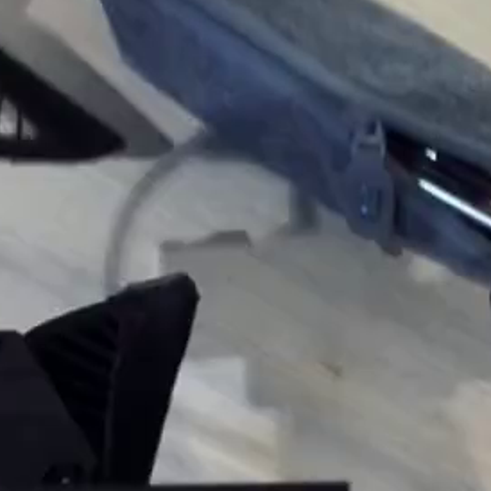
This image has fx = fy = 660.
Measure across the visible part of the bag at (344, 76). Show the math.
Real span ≈ 8.2 cm
Endpoints: (286, 176), (385, 8)
Span in pixels = sqrt((385 - 286)^2 + (176 - 8)^2) = 195 px
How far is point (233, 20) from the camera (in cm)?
21.6
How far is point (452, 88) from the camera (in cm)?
24.5
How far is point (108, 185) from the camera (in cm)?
31.3
